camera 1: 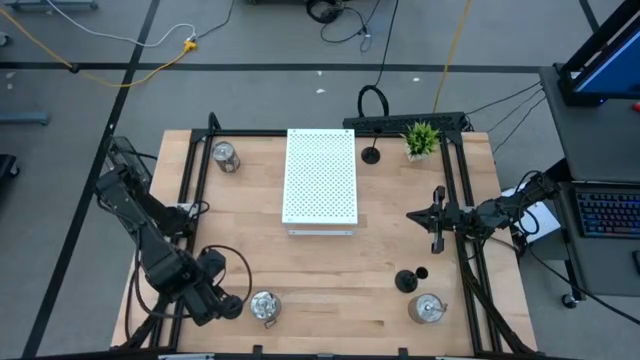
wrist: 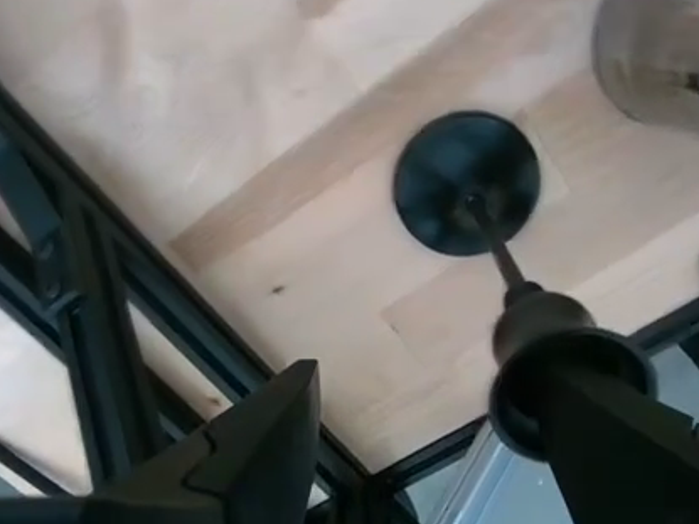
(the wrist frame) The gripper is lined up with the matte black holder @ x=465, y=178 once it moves 3 cm right and 1 cm up.
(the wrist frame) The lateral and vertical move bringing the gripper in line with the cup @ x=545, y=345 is 2 cm right and 1 cm up.
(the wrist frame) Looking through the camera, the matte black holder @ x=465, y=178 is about 26 cm away.
